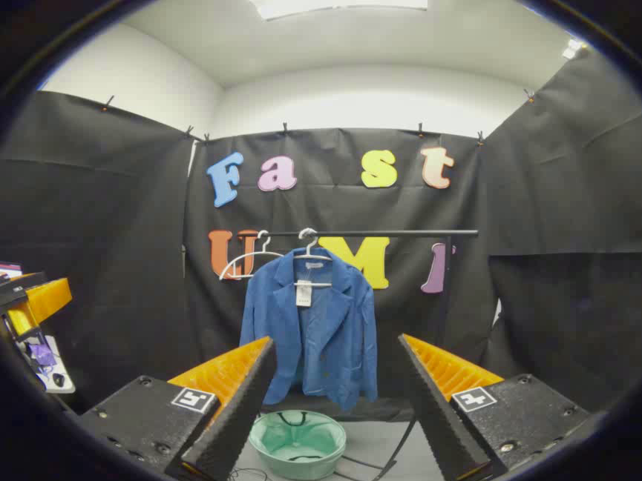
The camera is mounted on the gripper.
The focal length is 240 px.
Weighing the spot at pixel (347, 308) against the spot at pixel (381, 193) for camera distance, the nearer is the spot at pixel (347, 308).
The actual distance between the blue jacket seen at (312, 331) and the spot at pixel (374, 415) is close to 1.017 meters.
Looking at the blue jacket seen at (312, 331) and the spot at pixel (374, 415), the camera sits closer to the blue jacket seen at (312, 331).
distance from the spot at pixel (208, 245) to the spot at pixel (381, 193) is roughly 1.048 meters
The photo places the spot at pixel (187, 346) at a depth of 1.080 meters.
In the real scene, the spot at pixel (347, 308) and the spot at pixel (462, 324) are separated by 0.831 meters, point to point.
The z-distance from the camera to the spot at pixel (208, 245) is 1.295 meters.
The distance from the camera to the spot at pixel (462, 324) comes out to 1.068 meters.
